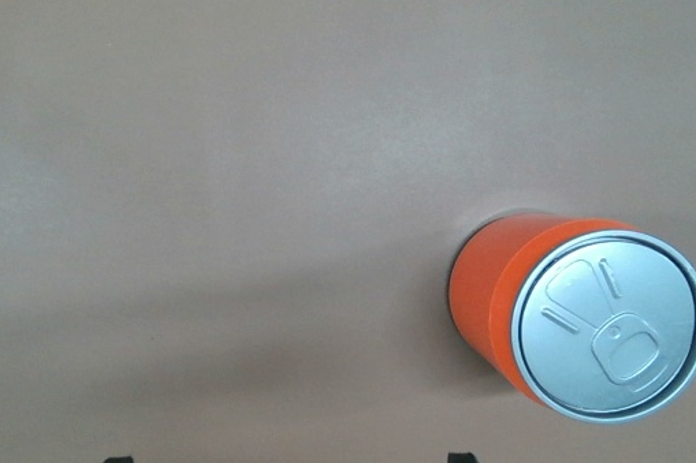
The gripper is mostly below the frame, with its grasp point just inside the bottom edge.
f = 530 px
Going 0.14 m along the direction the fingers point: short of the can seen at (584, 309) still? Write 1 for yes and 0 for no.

1

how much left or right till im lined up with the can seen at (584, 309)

0.227 m to the right

